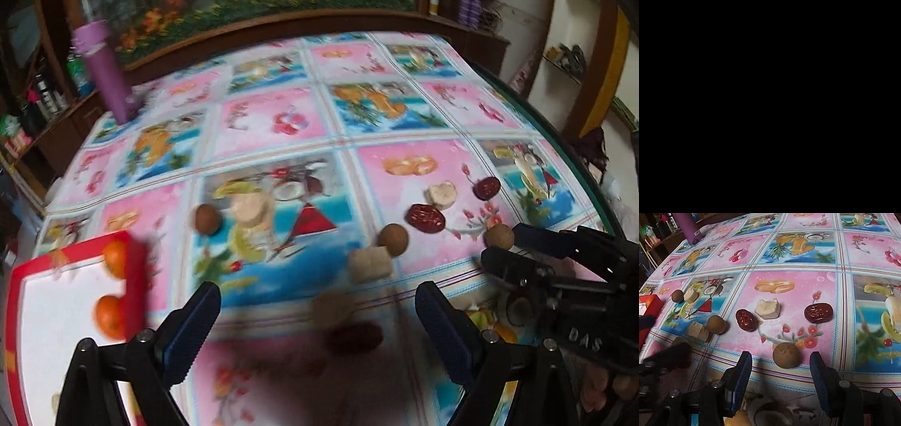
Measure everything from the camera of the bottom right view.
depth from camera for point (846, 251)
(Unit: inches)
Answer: 8 inches
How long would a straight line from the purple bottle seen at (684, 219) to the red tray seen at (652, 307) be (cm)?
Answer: 37 centimetres
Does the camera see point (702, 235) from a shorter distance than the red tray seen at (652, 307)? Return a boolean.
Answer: false
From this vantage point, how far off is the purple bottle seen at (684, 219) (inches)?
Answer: 15 inches
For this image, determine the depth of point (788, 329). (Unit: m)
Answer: 0.15 metres
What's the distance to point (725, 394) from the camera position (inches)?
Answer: 3 inches
